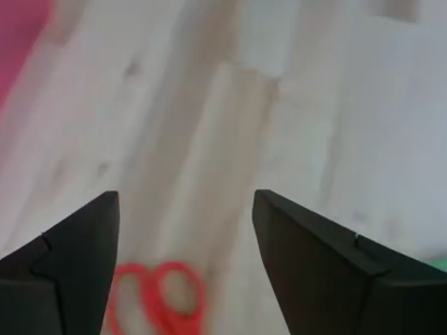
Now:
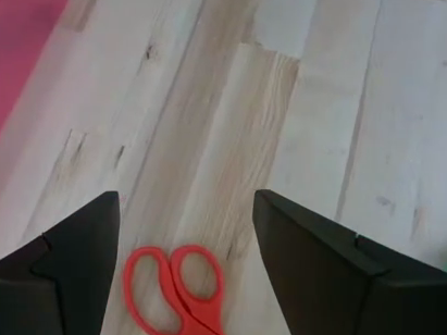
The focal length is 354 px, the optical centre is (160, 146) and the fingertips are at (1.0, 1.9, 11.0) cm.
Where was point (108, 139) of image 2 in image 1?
[91, 155]
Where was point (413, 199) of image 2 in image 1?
[386, 214]
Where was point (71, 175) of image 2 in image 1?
[53, 191]
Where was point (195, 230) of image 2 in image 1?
[177, 246]
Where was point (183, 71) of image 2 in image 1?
[166, 88]
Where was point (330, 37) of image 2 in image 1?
[307, 57]
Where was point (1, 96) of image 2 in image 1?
out of view
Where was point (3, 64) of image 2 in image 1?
out of view
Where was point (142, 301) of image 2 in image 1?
[124, 319]
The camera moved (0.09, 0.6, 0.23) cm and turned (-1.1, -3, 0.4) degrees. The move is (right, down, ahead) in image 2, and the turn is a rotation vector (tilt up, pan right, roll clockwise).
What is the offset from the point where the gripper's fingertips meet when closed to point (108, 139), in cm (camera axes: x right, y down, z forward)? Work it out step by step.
In image 1: (91, 155)
Lens distortion: small, but the shift is too small to rely on once the turn is undone
Depth by eye ≈ 23.3 cm
Right of the camera = (x − centre x) × depth ÷ focal length = (108 − 160) × 23.3 ÷ 354 = -3.4 cm
Down from the camera = (y − centre y) × depth ÷ focal length = (139 − 146) × 23.3 ÷ 354 = -0.5 cm
Offset = (right, down, depth) − fingertips = (-3.4, -0.5, 23.3) − (1.0, 1.9, 11.0) = (-4.4, -2.4, 12.3) cm
Would the fingertips close on that exact spot? no
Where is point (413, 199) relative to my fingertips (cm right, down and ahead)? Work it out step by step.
In image 1: (386, 214)
Lens distortion: small
Corrected for the turn = (386, 214) rotated by (1.1, 3, -0.4) degrees = (413, 208)
Parallax in y = 208 − 199 = 9 px, too small to triangulate
Depth by eye ≈ 21.2 cm
Right of the camera ≈ 15.4 cm
Down from the camera ≈ 3.2 cm
Offset = (right, down, depth) − fingertips = (15.4, 3.2, 21.2) − (1.0, 1.9, 11.0) = (14.4, 1.3, 10.2) cm
Would the fingertips close on that exact spot? no
